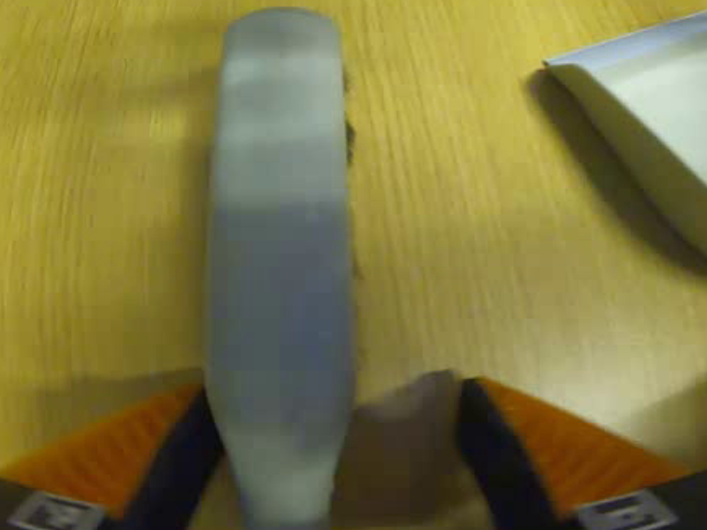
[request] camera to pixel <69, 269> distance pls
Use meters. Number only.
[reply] 0.186
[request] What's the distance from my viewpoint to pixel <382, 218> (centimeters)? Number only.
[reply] 18.6
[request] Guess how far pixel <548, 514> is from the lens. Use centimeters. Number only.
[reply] 7.8
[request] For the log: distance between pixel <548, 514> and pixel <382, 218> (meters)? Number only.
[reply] 0.131
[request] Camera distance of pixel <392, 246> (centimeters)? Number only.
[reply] 18.4
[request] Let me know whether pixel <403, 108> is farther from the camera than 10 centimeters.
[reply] yes
